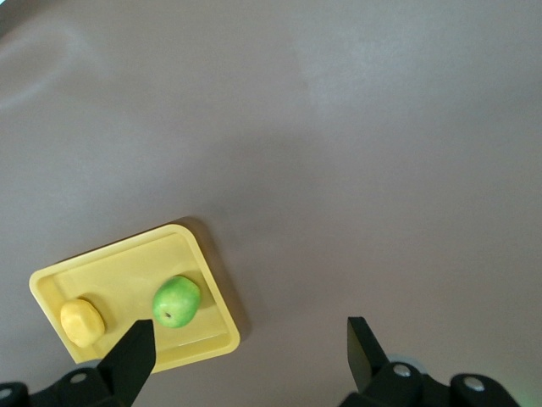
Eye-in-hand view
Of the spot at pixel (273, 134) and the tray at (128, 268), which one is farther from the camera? the tray at (128, 268)
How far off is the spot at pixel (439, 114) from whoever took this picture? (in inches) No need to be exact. 19 inches
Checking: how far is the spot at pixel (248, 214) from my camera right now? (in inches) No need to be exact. 22 inches
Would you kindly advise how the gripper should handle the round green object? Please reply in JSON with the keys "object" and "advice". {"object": "green apple", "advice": "Open the fingers wider than the fruit, close them gently around its sides, and lift it straight up to avoid bruising it or bumping the tray."}
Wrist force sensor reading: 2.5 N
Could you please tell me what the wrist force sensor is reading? 2.5 N
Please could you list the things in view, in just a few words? Yellow tray, green apple, yellow lemon-like fruit, black gripper fingers, grey surface
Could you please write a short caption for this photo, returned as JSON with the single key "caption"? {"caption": "A robot gripper above a grey surface, near a yellow tray holding a green apple and a yellow lemon-like fruit"}
